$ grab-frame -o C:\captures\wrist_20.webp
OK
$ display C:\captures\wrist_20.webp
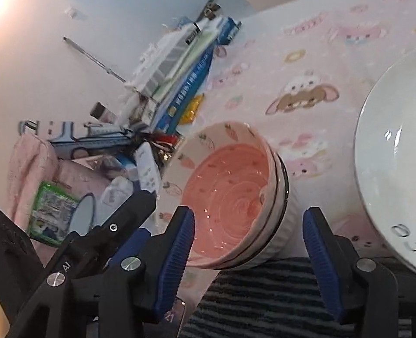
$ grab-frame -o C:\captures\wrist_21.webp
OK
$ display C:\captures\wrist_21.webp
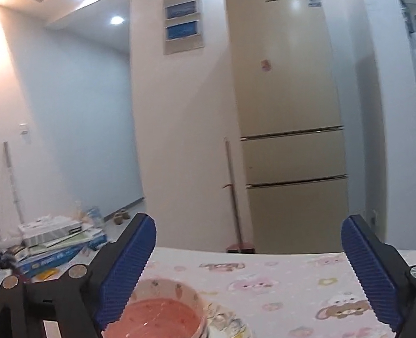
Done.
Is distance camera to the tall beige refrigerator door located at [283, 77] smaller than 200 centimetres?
yes

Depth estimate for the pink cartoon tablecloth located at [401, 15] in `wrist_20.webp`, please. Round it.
approximately 24 centimetres

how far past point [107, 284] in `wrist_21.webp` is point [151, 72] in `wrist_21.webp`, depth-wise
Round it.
approximately 183 centimetres

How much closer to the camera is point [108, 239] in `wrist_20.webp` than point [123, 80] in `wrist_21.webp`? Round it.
360 centimetres

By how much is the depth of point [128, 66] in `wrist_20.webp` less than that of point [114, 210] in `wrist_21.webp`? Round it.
116 centimetres

